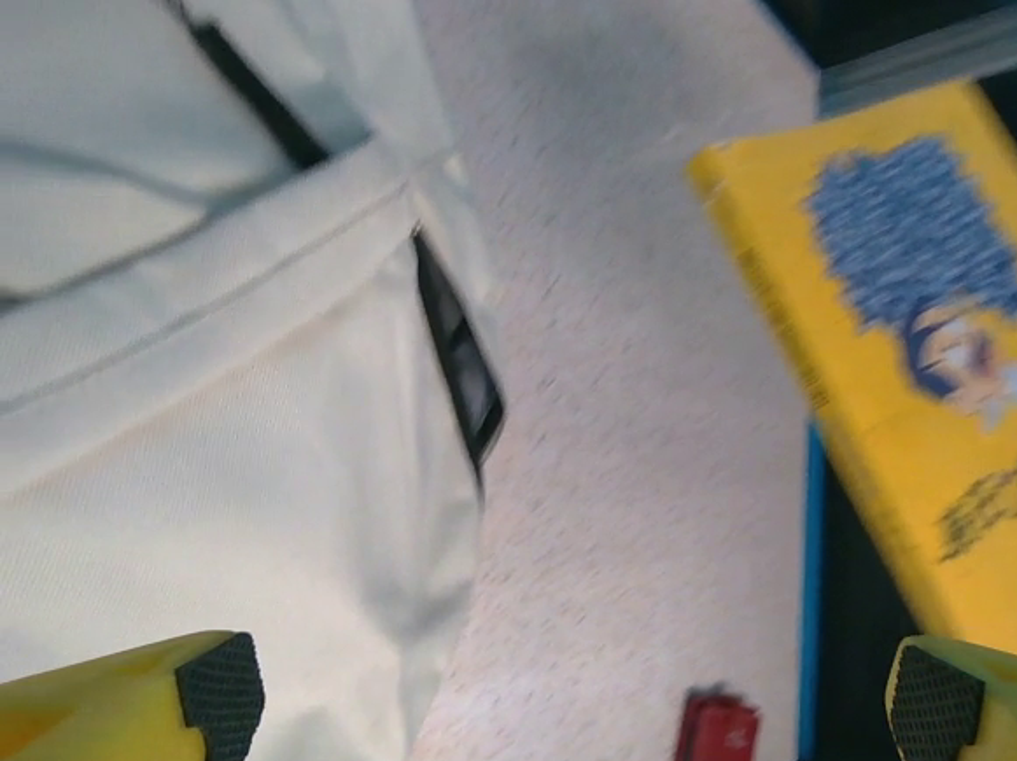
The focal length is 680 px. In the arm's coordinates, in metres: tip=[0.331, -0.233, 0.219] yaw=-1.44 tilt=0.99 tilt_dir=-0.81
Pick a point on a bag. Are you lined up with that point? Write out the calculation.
Bag: at (251, 403)
Going straight down, the gripper lands at: (150, 552)
Error right in the picture ≈ 0.022 m
Error up in the picture ≈ 0.044 m
Picture right, in the arm's axes = (cos(yaw), sin(yaw)) = (cos(-1.44), sin(-1.44)) = (0.130, -0.991)
Picture up, in the arm's axes = (-sin(yaw), cos(yaw)) = (0.991, 0.130)
Move = error right · picture right + error up · picture up = 0.022 · (0.130, -0.991) + 0.044 · (0.991, 0.130) = (0.046, -0.016) m
New position = tip + move = (0.331, -0.233) + (0.046, -0.016) = (0.377, -0.249) m
Distance to move = √(0.046² + (-0.016)²) = 0.049 m
Lined up (within 0.02 m)? 0.049 ≥ 0.02, so no
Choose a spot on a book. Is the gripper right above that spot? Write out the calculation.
Book: at (932, 296)
Going straight down, the gripper lands at: (150, 552)
Error right in the picture ≈ 0.198 m
Error up in the picture ≈ 0.086 m
Picture right, in the arm's axes = (cos(yaw), sin(yaw)) = (cos(-1.44), sin(-1.44)) = (0.130, -0.991)
Picture up, in the arm's axes = (-sin(yaw), cos(yaw)) = (0.991, 0.130)
Move = error right · picture right + error up · picture up = 0.198 · (0.130, -0.991) + 0.086 · (0.991, 0.130) = (0.111, -0.185) m
New position = tip + move = (0.331, -0.233) + (0.111, -0.185) = (0.442, -0.418) m
Distance to move = √(0.111² + (-0.185)²) = 0.216 m
Lined up (within 0.02 m)? 0.216 ≥ 0.02, so no
